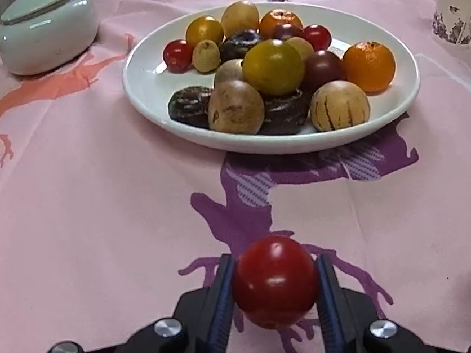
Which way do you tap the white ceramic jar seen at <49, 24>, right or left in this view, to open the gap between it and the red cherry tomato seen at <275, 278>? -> left
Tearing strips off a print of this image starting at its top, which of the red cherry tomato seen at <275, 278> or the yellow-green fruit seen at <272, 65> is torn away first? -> the yellow-green fruit
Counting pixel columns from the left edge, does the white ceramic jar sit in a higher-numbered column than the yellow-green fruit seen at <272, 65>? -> no
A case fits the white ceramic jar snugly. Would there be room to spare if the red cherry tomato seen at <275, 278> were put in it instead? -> yes
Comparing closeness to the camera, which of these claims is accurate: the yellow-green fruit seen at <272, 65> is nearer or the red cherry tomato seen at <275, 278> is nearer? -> the red cherry tomato is nearer
